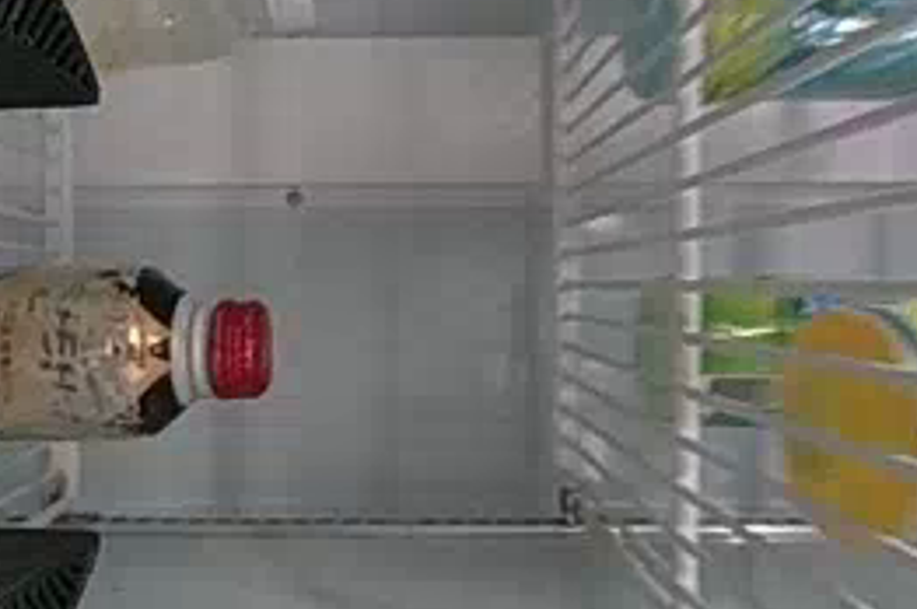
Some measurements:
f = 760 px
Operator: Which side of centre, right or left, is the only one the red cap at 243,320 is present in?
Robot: left
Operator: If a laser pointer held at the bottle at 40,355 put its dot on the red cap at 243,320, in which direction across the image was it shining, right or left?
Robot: right
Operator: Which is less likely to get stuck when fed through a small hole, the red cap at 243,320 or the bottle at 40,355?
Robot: the red cap
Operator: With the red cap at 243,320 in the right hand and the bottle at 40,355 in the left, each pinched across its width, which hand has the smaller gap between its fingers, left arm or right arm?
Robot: right arm
